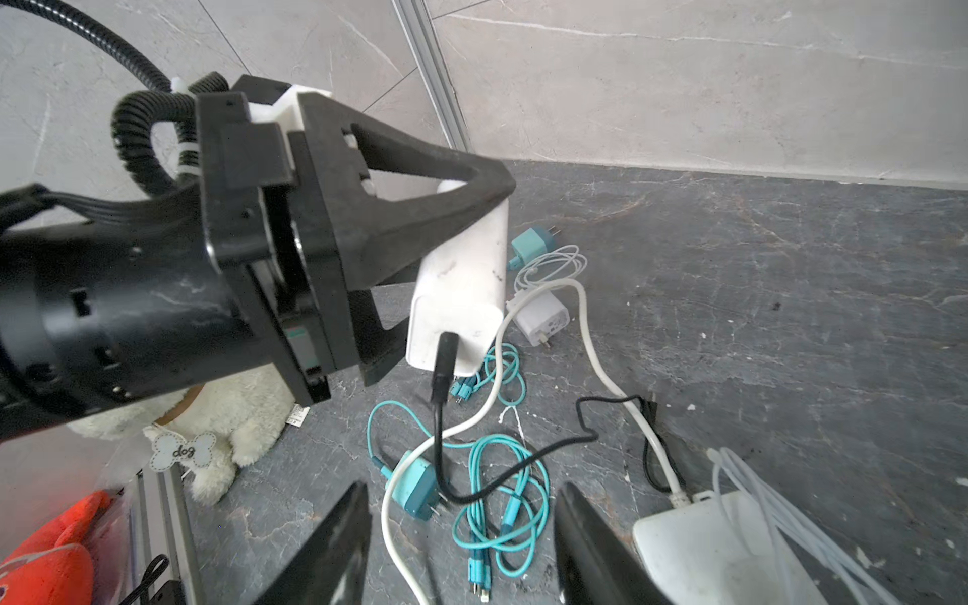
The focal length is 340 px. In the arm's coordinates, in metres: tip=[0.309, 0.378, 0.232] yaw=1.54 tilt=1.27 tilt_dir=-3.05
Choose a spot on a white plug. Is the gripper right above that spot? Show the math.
White plug: at (542, 318)
Spot straight below the gripper: (578, 597)
Gap right in the picture ~ 0.013 m, after correcting for the viewing angle (in raw pixels, the point is left of the landing spot)
Gap up in the picture ~ 0.213 m
Picture right, in the arm's axes = (cos(yaw), sin(yaw)) = (cos(1.54), sin(1.54)) = (0.031, 1.000)
Picture up, in the arm's axes = (-sin(yaw), cos(yaw)) = (-1.000, 0.031)
Move = gap right * picture right + gap up * picture up = 0.013 * (0.031, 1.000) + 0.213 * (-1.000, 0.031) = (-0.213, 0.020) m
Goal = tip + move = (0.309, 0.378) + (-0.213, 0.020) = (0.096, 0.398) m
Distance to move = sqrt((-0.213)**2 + 0.020**2) = 0.214 m
Lined up (within 0.02 m)? 0.214 >= 0.02, so no
